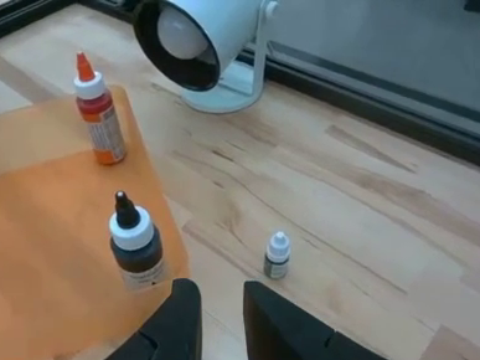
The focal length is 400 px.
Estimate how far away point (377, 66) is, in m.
2.067
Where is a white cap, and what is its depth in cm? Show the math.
Location: (277, 252)
Edges: (279, 231), (279, 262)
Size in pixels = 262 - 231 = 31 px
True size: about 2.5 cm
Depth = focal length * true size / size in pixels = 400 * 2.5 / 31 = 32.3 cm
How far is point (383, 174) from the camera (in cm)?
40.1
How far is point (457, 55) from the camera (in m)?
2.031
